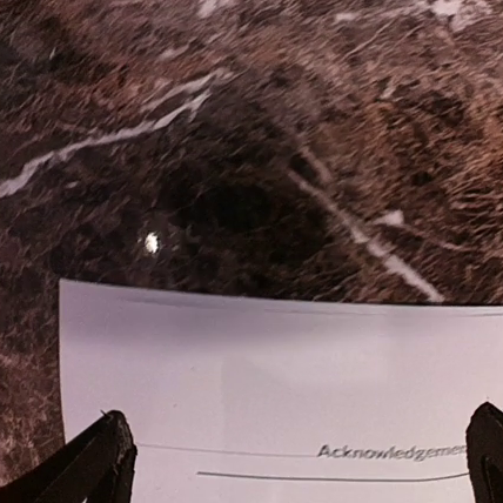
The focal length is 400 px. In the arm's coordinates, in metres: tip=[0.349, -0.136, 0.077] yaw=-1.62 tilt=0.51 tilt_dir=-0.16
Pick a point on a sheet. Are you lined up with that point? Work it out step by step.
Sheet: pixel (253, 400)
Where the gripper would land: (291, 370)
Offset right in the picture ≈ -0.016 m
Offset up in the picture ≈ -0.013 m
Picture right, in the arm's axes = (cos(yaw), sin(yaw)) = (cos(-1.62), sin(-1.62)) = (-0.049, -0.999)
Picture up, in the arm's axes = (-sin(yaw), cos(yaw)) = (0.999, -0.049)
Move = offset right × picture right + offset up × picture up = -0.016 × (-0.049, -0.999) + (-0.013) × (0.999, -0.049) = (-0.012, 0.017) m
Target = tip + move = (0.349, -0.136) + (-0.012, 0.017) = (0.337, -0.119) m
Distance to move = √((-0.012)² + 0.017²) = 0.021 m
Lined up (within 0.02 m)? 0.021 ≥ 0.02, so no
